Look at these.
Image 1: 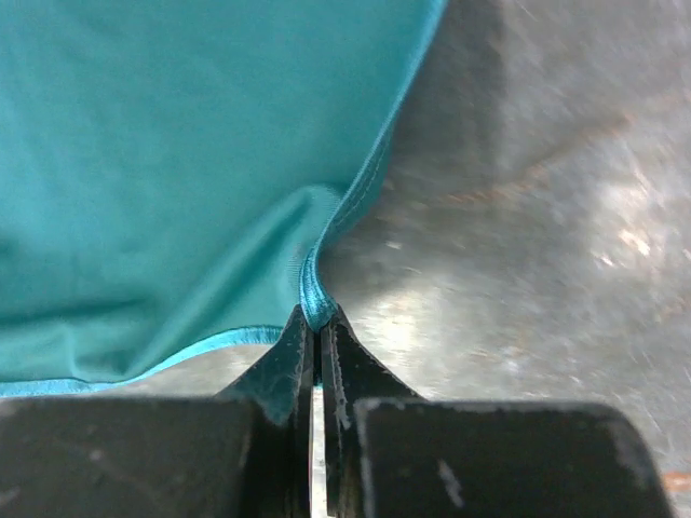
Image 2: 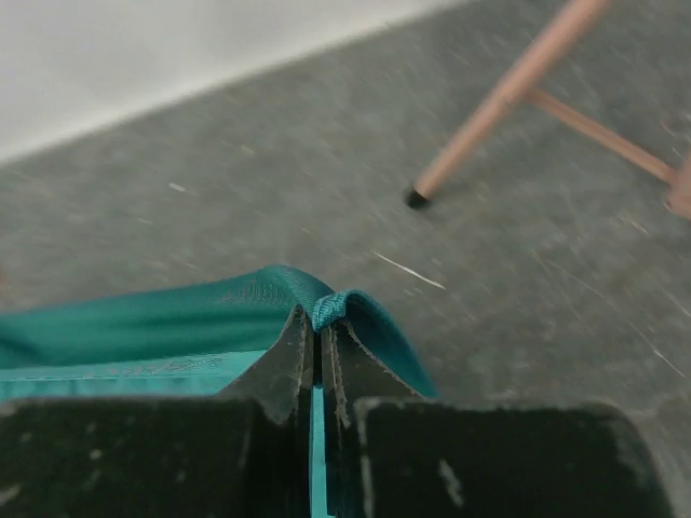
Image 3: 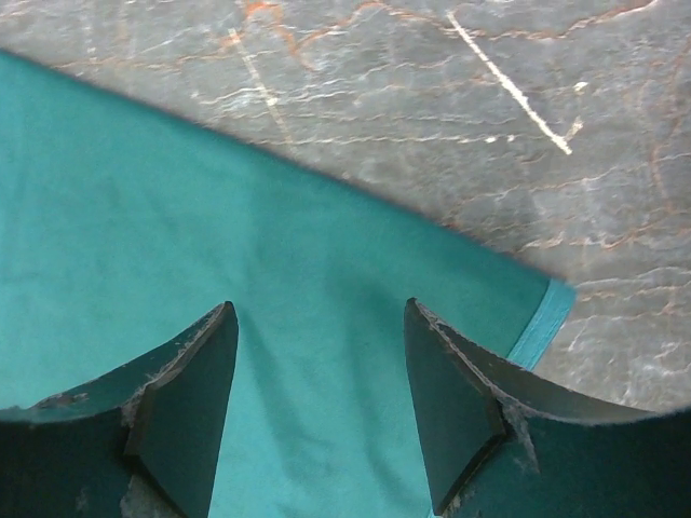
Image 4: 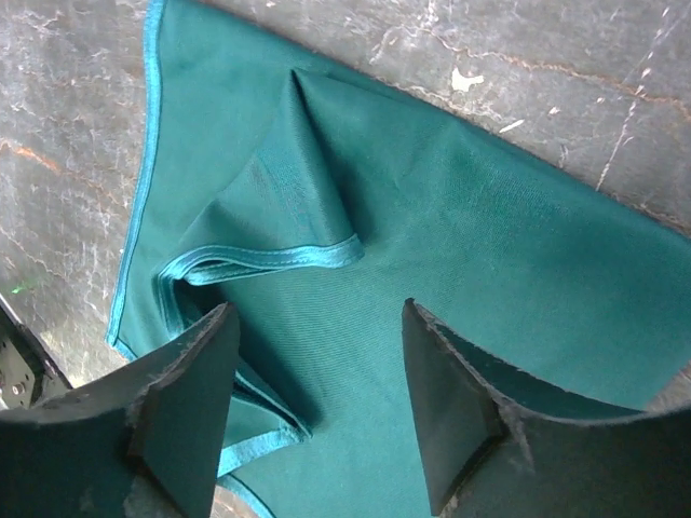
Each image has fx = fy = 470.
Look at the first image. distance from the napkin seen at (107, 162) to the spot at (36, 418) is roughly 22.1 centimetres
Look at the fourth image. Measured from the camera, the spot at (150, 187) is 25.6 centimetres away.
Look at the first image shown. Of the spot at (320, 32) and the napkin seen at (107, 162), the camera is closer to the spot at (320, 32).
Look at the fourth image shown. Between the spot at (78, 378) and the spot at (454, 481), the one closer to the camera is the spot at (454, 481).
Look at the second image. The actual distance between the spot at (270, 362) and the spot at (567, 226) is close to 33.6 centimetres.
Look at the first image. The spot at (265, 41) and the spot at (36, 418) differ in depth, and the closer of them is the spot at (36, 418).
